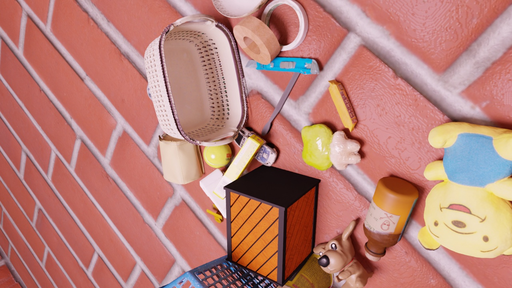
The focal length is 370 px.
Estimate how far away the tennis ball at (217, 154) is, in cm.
85.1
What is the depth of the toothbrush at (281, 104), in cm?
74.1
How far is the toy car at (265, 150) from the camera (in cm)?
79.6
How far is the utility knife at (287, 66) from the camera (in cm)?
71.2
